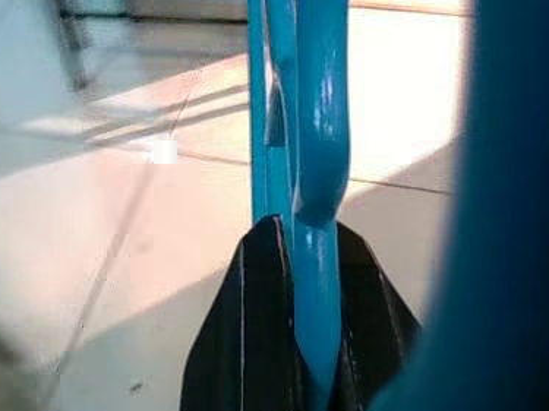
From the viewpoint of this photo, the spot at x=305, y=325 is 7.2 centimetres away.
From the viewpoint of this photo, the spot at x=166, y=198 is 93.1 centimetres away.
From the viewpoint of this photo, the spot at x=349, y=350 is 7.0 centimetres away.
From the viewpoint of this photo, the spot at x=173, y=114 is 104.3 centimetres away.
